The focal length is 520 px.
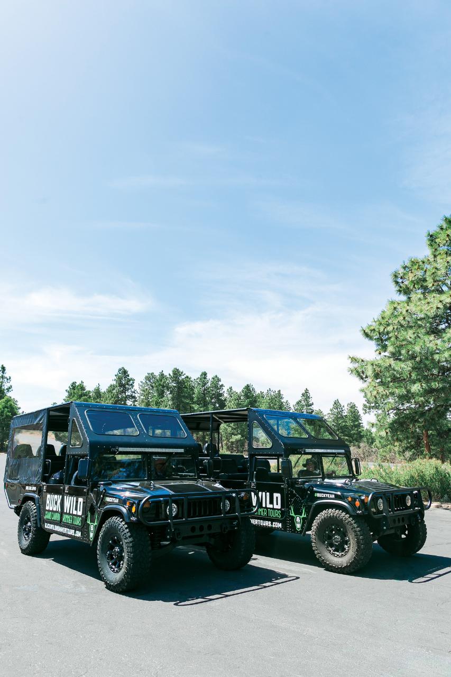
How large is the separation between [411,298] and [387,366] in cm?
300

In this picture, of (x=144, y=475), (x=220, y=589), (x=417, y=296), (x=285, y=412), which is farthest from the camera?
(x=417, y=296)

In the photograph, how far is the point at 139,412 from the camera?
8.55m

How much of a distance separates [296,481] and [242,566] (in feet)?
5.39

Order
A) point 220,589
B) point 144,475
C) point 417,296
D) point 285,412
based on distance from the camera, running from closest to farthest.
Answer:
point 220,589, point 144,475, point 285,412, point 417,296

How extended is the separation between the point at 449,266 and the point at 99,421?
1521 centimetres

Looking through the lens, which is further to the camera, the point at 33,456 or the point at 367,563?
the point at 33,456

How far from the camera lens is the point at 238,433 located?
24.2 m

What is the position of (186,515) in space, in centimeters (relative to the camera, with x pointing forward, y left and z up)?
(645, 48, -220)

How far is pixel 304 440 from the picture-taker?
30.2 feet

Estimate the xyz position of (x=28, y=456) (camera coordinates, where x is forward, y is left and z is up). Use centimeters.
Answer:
(934, 355, -212)

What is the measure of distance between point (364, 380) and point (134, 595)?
15.5m

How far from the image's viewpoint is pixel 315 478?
29.1ft

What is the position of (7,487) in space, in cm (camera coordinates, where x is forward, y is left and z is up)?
(1002, 423, -288)

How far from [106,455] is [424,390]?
13.2 meters

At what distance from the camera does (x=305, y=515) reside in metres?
7.99

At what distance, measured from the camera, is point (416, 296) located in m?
18.9

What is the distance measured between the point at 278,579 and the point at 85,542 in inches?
104

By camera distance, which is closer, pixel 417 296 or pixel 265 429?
pixel 265 429

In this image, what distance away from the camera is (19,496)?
9320 mm

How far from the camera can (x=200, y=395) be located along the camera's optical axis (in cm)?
7356

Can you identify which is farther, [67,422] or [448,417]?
[448,417]

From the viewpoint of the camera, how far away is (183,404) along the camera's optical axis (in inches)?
2884
